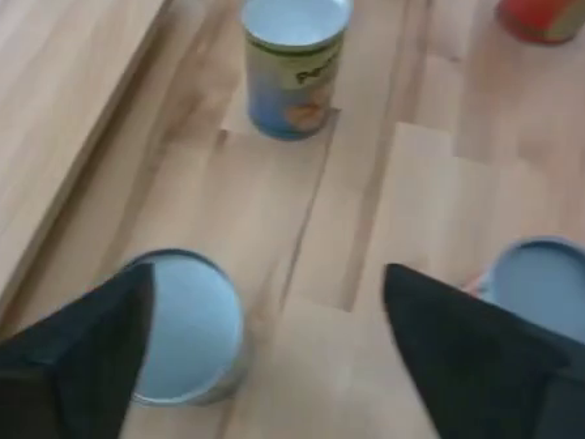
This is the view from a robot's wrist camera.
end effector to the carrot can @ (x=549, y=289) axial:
100 millimeters
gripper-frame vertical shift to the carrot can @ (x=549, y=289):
down: 62 millimeters
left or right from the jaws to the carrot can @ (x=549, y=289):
right
